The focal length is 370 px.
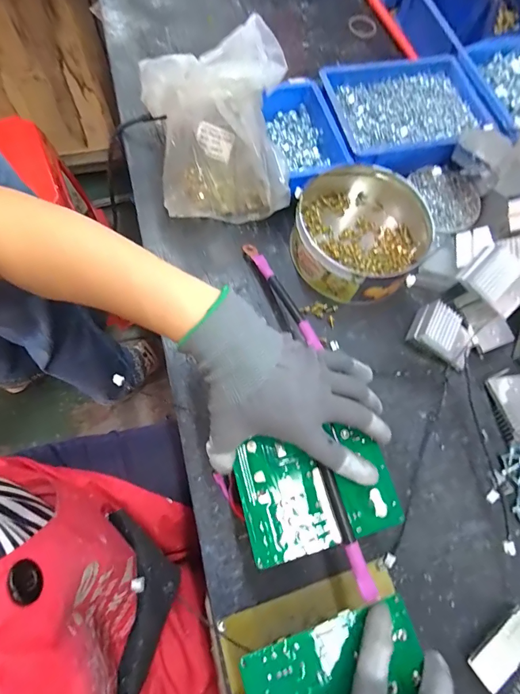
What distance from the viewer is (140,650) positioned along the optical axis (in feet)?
1.343

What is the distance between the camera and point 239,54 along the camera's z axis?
1.058 feet

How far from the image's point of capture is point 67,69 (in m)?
1.038

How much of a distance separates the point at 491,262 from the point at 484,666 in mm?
358

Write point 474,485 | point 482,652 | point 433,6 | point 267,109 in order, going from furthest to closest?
point 433,6 > point 267,109 > point 474,485 > point 482,652

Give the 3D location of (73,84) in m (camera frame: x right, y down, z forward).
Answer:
(-0.536, -0.755, 1.077)

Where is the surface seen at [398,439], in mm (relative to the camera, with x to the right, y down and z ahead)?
(145, 96, 390)

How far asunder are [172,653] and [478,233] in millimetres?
586

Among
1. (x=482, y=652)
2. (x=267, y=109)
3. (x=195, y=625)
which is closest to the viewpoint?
(x=482, y=652)

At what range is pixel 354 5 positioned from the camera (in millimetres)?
652

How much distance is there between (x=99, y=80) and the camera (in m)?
1.092

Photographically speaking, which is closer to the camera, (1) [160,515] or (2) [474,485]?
(2) [474,485]

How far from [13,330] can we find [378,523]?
593 millimetres

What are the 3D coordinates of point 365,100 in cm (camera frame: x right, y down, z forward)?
(14.2, -33.0, 50.2)

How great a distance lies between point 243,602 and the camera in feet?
1.072

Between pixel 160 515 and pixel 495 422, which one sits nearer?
pixel 495 422

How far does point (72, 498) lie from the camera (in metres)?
0.368

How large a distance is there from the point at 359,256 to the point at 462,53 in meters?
0.336

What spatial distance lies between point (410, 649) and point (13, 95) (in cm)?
145.7

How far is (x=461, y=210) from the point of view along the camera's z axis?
480 millimetres

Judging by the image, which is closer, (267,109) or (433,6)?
(267,109)

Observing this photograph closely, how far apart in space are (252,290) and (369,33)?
1.695 feet

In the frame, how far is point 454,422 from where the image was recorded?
15.68 inches
